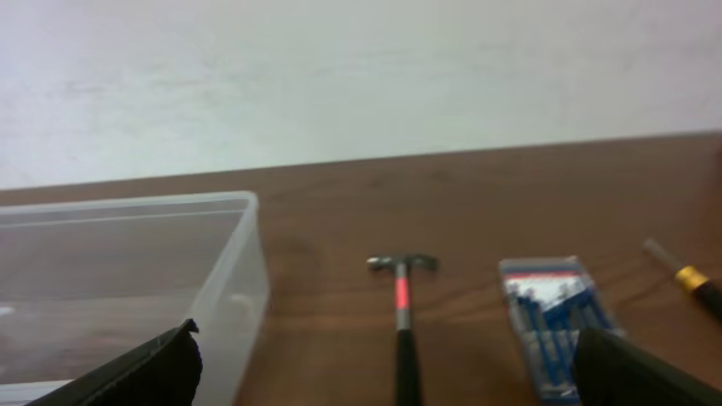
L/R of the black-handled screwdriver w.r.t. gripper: Right
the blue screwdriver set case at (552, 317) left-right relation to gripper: Right
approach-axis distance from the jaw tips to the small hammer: 0.174 meters
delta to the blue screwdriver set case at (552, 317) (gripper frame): Right: 0.135 meters, then down: 0.133 meters, then forward: 0.181 meters
